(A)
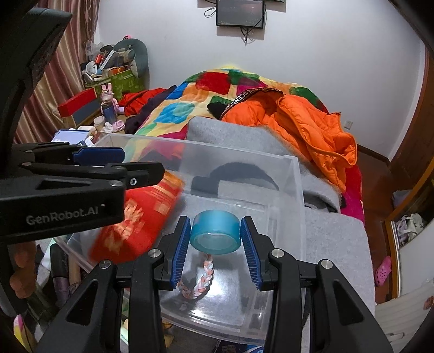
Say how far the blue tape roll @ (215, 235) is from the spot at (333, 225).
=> 170 mm
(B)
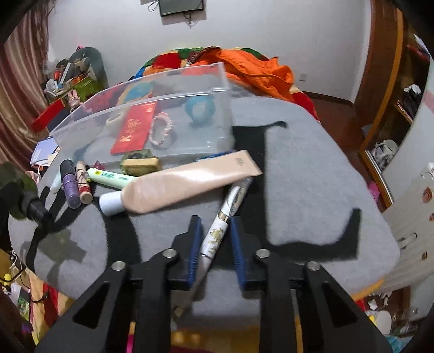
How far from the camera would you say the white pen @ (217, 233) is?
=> Looks like 115 mm.
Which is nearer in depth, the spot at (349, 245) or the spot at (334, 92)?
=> Going with the spot at (349, 245).
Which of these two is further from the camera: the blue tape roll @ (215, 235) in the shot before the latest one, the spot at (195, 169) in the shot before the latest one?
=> The spot at (195, 169) in the shot before the latest one is more distant.
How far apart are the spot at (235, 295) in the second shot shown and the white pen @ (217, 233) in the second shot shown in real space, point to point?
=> About 46 mm.
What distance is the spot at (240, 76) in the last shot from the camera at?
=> It's 402 mm away.
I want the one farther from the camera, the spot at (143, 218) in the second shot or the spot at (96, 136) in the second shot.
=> The spot at (96, 136) in the second shot lies farther out.
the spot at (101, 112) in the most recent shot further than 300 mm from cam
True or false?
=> False.
